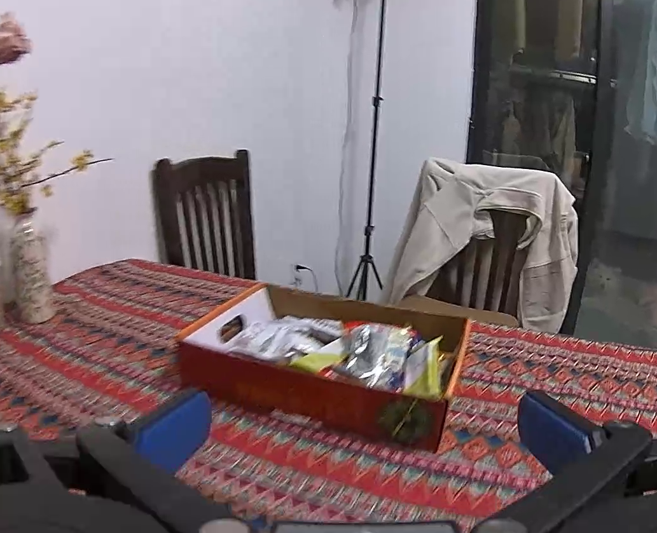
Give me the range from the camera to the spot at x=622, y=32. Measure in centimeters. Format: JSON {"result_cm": 171.5}
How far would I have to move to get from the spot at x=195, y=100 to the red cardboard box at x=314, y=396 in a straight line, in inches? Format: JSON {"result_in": 38.8}
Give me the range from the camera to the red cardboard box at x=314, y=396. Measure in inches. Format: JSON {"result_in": 19.2}
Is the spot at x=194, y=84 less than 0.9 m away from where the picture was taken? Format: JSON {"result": false}
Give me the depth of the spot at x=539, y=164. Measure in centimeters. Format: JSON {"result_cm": 199.7}
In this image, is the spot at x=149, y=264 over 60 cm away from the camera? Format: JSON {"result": true}
